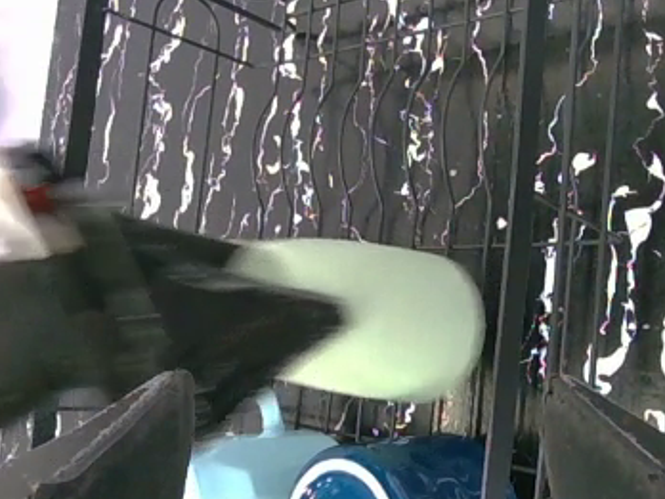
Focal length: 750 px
camera-to-dish rack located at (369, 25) distance: 515 mm
the light blue mug located at (241, 478) left/right of gripper: left
